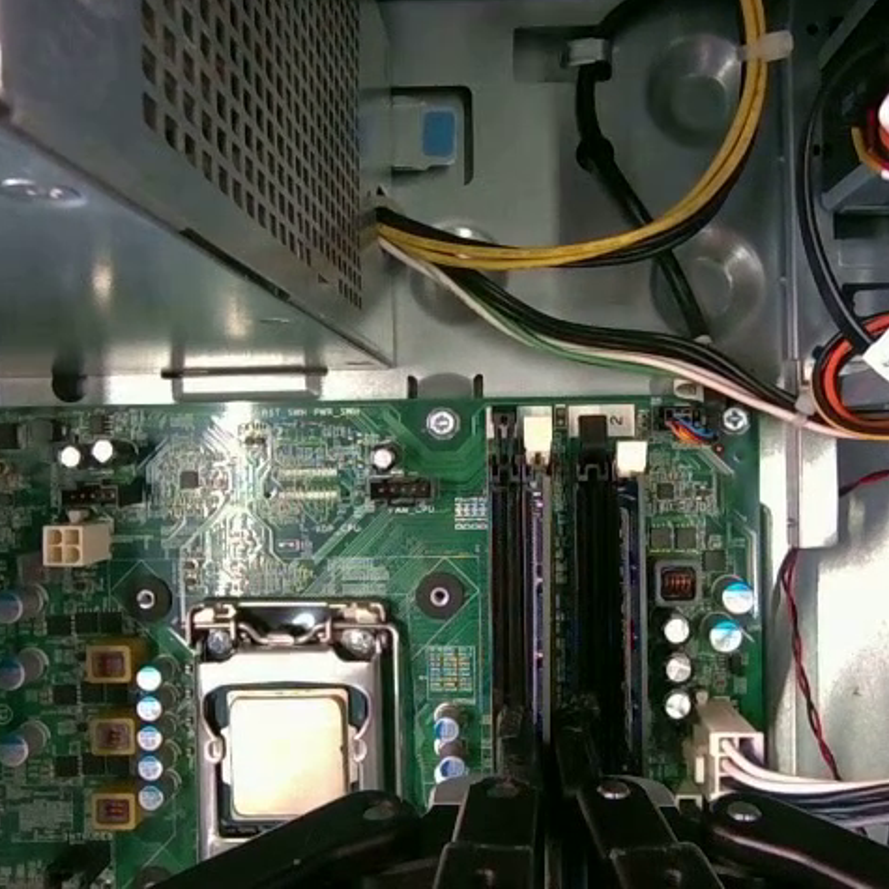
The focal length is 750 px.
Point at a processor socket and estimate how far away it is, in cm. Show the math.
Location: (298, 678)
Endpoints: (198, 730), (396, 720)
Apparent size = sqrt((396 - 198)^2 + (730 - 720)^2) = 198 px
Physical size ≈ 4.9 cm
Depth = focal length * physical size / apparent size = 750 * 4.9 / 198 = 18.6 cm
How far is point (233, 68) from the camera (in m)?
0.086
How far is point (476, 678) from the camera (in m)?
0.185
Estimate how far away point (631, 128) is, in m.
0.195
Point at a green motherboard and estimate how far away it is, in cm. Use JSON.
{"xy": [94, 547], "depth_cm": 18.2}
